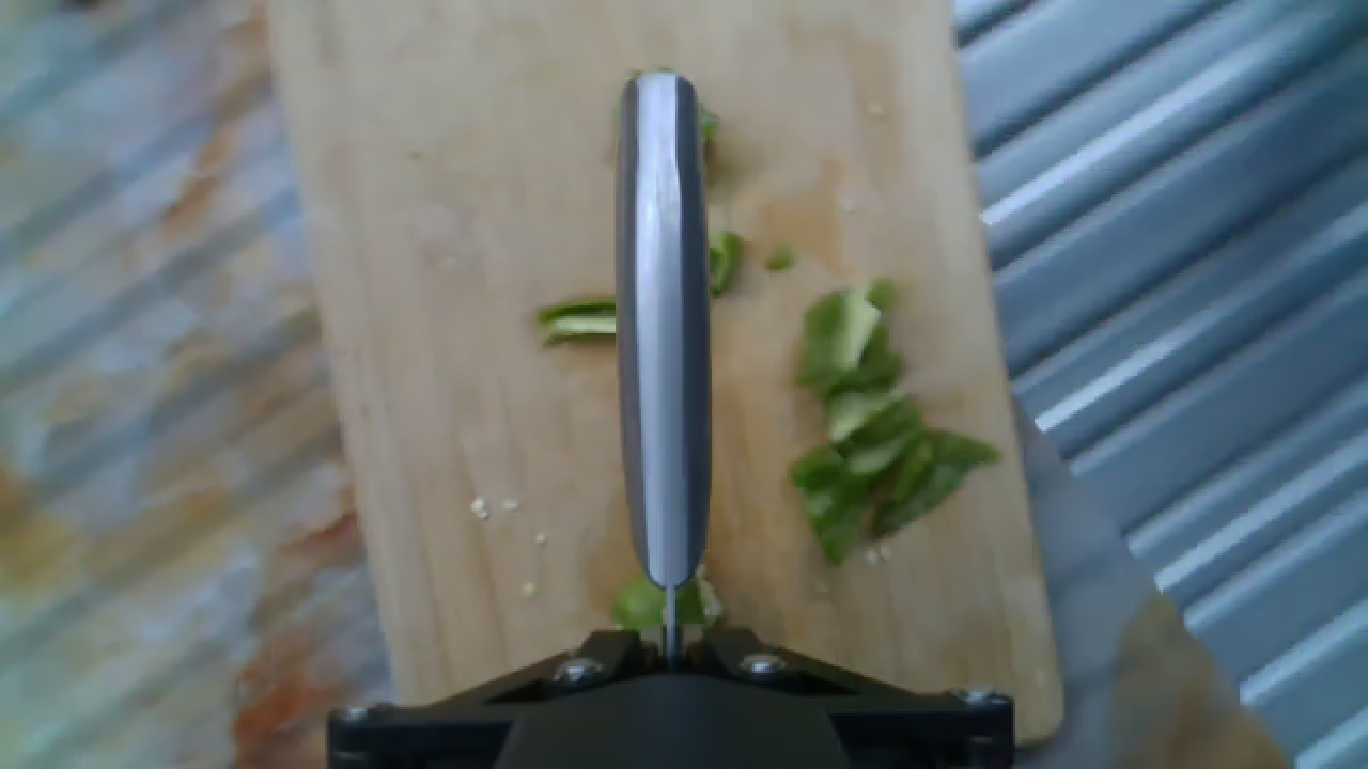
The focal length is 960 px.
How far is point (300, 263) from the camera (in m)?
0.352
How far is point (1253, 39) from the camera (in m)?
0.371
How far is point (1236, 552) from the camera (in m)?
0.380
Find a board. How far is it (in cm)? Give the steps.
Position in the image: (449, 95)
Edge pixels: (345, 422), (992, 314)
Apparent span = sqrt((992 - 345)**2 + (422 - 314)**2) = 656 px
Physical span ~ 23.4 cm
Distance = focal length * physical span / apparent span = 960 * 23.4 / 656 = 34.2 cm
